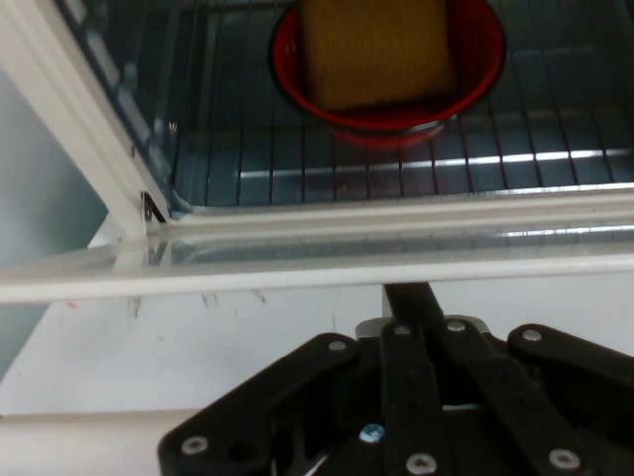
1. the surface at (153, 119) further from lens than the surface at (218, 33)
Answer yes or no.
no
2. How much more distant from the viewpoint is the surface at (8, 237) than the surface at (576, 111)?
approximately 14.5 centimetres
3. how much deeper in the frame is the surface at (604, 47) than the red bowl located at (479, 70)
approximately 6.9 centimetres
